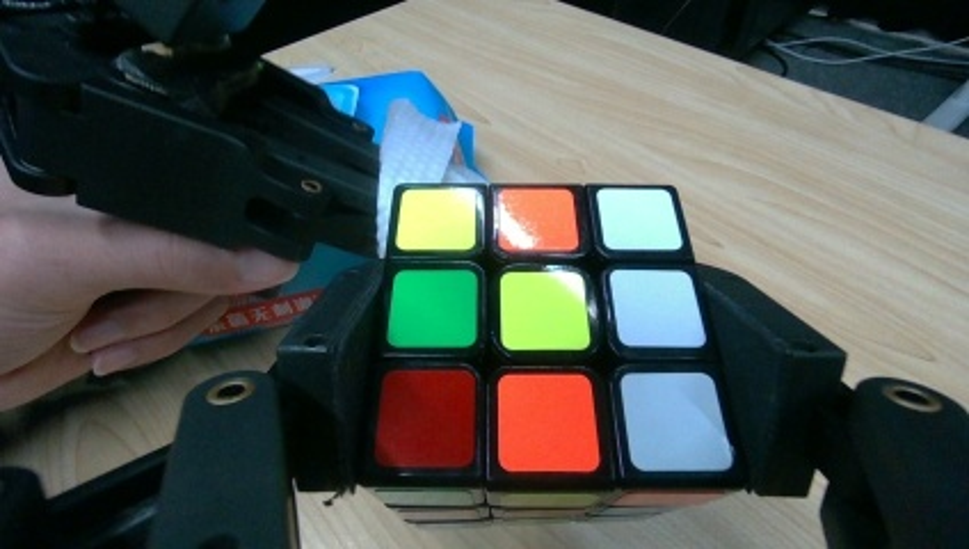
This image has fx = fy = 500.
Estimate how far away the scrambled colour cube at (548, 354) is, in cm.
7.7
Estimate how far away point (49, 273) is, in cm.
12.0
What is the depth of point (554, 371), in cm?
7.2
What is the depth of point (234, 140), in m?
0.111
